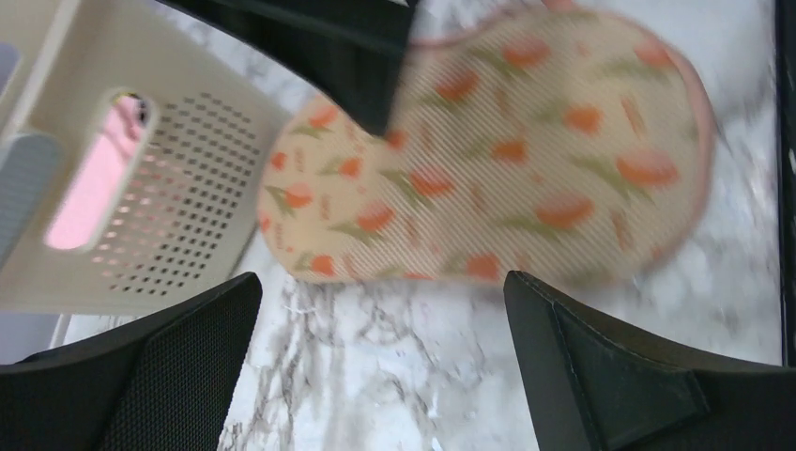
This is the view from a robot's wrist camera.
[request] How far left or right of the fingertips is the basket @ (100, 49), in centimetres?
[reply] Left: 17.7 cm.
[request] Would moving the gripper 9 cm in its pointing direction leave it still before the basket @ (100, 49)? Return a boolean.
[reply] True
